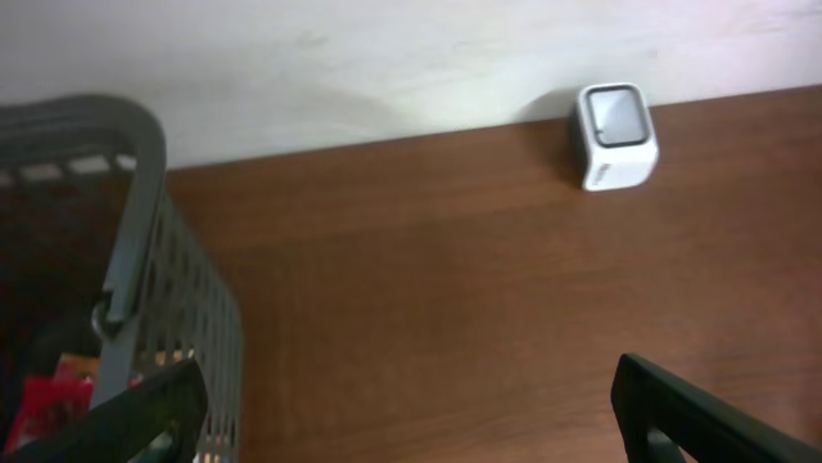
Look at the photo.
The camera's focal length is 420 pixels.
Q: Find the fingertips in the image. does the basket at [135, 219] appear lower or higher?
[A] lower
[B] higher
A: B
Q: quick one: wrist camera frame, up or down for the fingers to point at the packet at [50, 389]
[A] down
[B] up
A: A
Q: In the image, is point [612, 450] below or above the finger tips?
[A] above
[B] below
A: B
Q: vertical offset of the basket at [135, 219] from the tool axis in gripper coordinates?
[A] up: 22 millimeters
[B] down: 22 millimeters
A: B
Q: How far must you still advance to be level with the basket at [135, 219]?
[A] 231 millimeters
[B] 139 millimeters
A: B
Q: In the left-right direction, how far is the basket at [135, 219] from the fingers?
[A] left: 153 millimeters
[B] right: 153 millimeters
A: A
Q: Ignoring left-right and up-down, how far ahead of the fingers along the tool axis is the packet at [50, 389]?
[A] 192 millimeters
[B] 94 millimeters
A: A
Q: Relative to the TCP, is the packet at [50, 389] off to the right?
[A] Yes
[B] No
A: B
